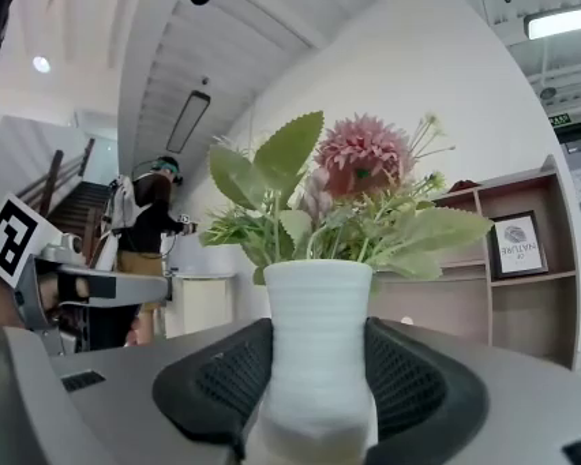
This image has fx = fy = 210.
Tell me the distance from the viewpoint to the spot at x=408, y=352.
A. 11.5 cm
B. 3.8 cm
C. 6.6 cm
C
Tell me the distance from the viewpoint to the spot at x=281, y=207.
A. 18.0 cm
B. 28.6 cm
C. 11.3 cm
C
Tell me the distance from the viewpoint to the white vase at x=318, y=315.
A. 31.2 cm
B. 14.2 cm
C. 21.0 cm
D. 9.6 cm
D
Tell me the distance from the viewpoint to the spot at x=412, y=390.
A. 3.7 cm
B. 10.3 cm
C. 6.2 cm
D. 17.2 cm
C
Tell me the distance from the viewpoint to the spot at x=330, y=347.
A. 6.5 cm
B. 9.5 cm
B
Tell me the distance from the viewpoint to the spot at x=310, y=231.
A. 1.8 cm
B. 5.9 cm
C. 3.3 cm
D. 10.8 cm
D
